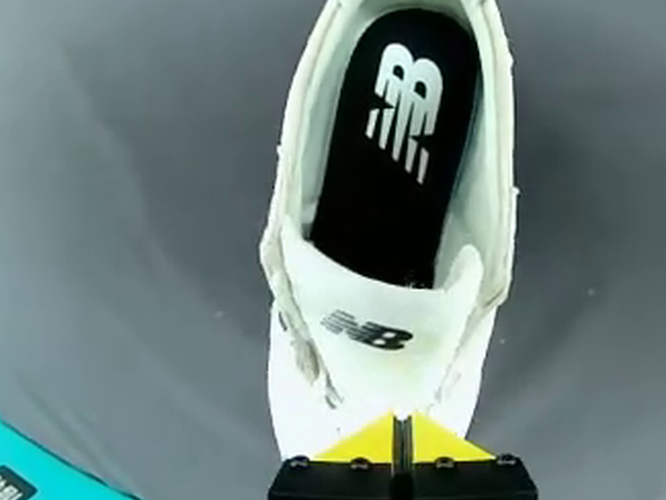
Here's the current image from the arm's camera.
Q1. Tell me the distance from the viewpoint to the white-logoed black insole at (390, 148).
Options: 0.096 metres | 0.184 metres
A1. 0.184 metres

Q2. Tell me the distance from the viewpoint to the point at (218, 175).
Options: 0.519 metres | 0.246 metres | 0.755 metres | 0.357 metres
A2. 0.246 metres

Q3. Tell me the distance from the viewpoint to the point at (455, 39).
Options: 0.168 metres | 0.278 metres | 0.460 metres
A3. 0.168 metres

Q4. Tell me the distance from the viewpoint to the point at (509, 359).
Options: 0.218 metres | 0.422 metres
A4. 0.218 metres

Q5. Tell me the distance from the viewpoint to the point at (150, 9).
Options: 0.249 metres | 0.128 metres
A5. 0.249 metres

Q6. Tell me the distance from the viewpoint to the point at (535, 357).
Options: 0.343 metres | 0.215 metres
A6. 0.215 metres

